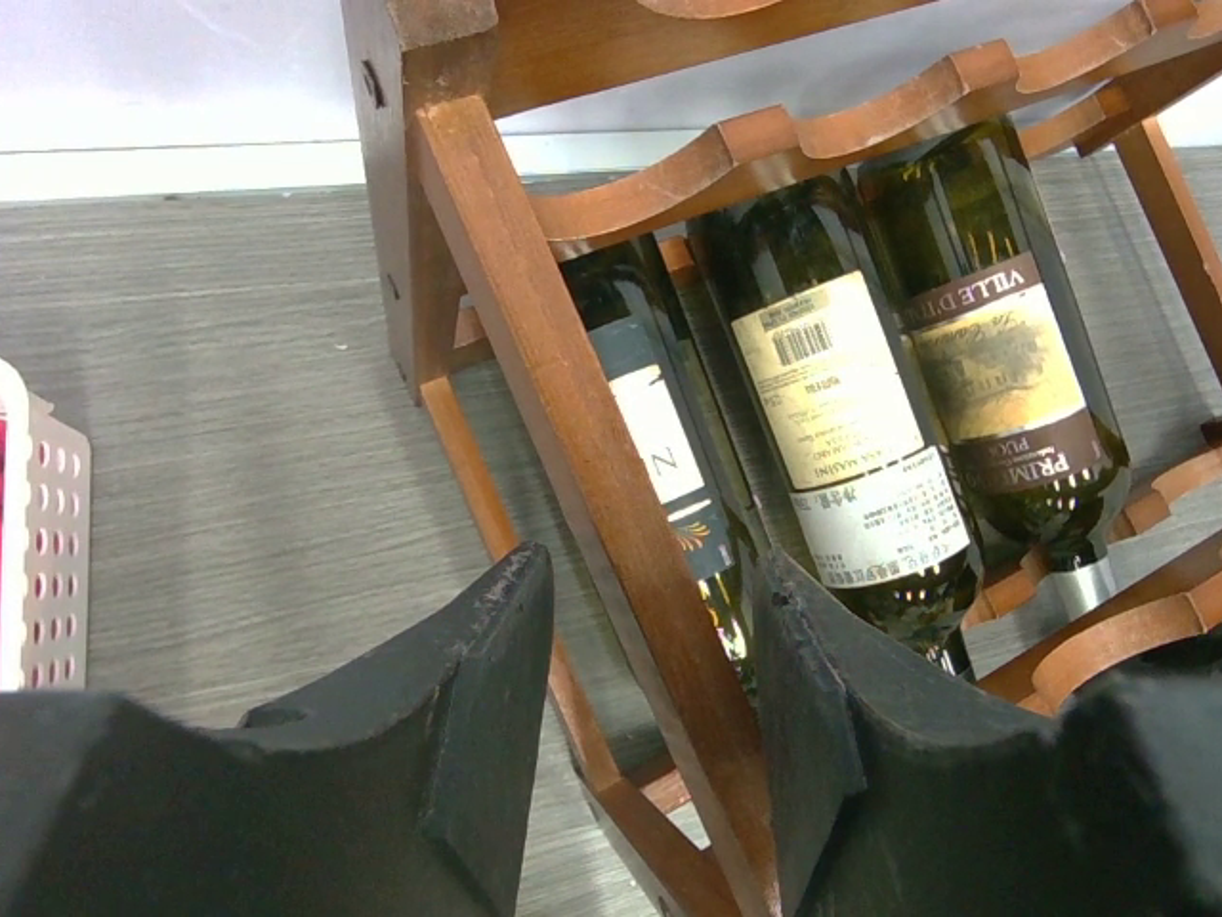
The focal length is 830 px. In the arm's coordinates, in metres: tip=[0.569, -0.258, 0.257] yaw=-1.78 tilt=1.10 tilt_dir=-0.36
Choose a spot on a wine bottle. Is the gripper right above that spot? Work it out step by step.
Wine bottle: at (619, 287)
Spot straight below the gripper: (648, 562)
Gap right in the image: about 0.026 m, after correcting for the viewing angle (in raw pixels, the point is left of the landing spot)
Gap up in the image: about 0.112 m
Image right, in the arm's axes = (cos(yaw), sin(yaw)) = (cos(-1.78), sin(-1.78)) = (-0.208, -0.978)
Image up, in the arm's axes = (-sin(yaw), cos(yaw)) = (0.978, -0.208)
Move = gap right * image right + gap up * image up = 0.026 * (-0.208, -0.978) + 0.112 * (0.978, -0.208) = (0.104, -0.049) m
Target = tip + move = (0.569, -0.258) + (0.104, -0.049) = (0.673, -0.307) m
Distance to move = sqrt(0.104^2 + (-0.049)^2) = 0.115 m
Lined up (within 0.02 m)? 0.115 >= 0.02, so no
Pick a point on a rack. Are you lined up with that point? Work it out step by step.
Rack: at (463, 62)
Spot straight below the gripper: (648, 562)
Gap right in the image: about -0.038 m
Gap up in the image: about 0.072 m
Image right, in the arm's axes = (cos(yaw), sin(yaw)) = (cos(-1.78), sin(-1.78)) = (-0.208, -0.978)
Image up, in the arm's axes = (-sin(yaw), cos(yaw)) = (0.978, -0.208)
Move = gap right * image right + gap up * image up = -0.038 * (-0.208, -0.978) + 0.072 * (0.978, -0.208) = (0.078, 0.022) m
Target = tip + move = (0.569, -0.258) + (0.078, 0.022) = (0.647, -0.236) m
Distance to move = sqrt(0.078^2 + 0.022^2) = 0.081 m
Lined up (within 0.02 m)? 0.081 >= 0.02, so no
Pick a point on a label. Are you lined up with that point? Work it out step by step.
Label: at (812, 339)
Spot straight below the gripper: (648, 562)
Gap right in the image: about 0.107 m
Gap up in the image: about 0.102 m
Image right, in the arm's axes = (cos(yaw), sin(yaw)) = (cos(-1.78), sin(-1.78)) = (-0.208, -0.978)
Image up, in the arm's axes = (-sin(yaw), cos(yaw)) = (0.978, -0.208)
Move = gap right * image right + gap up * image up = 0.107 * (-0.208, -0.978) + 0.102 * (0.978, -0.208) = (0.077, -0.126) m
Target = tip + move = (0.569, -0.258) + (0.077, -0.126) = (0.646, -0.384) m
Distance to move = sqrt(0.077^2 + (-0.126)^2) = 0.148 m
Lined up (within 0.02 m)? 0.148 >= 0.02, so no
